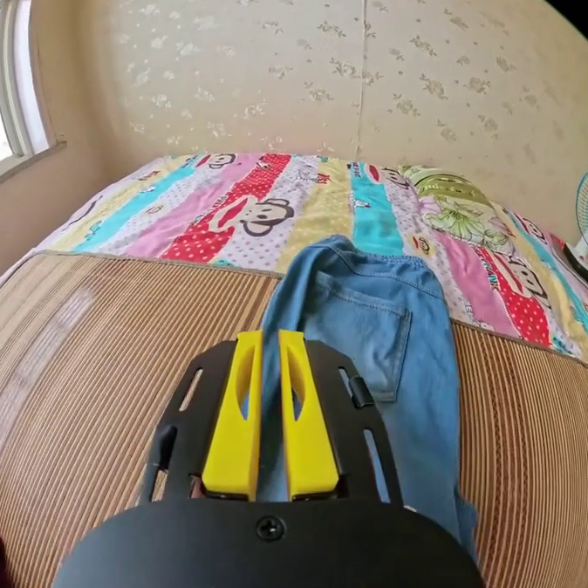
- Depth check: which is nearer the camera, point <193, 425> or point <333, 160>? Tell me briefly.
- Point <193, 425> is closest.
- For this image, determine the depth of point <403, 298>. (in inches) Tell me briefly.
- It's about 12.1 in away.
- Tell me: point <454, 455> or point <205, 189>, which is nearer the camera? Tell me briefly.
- Pretty sure it's point <454, 455>.
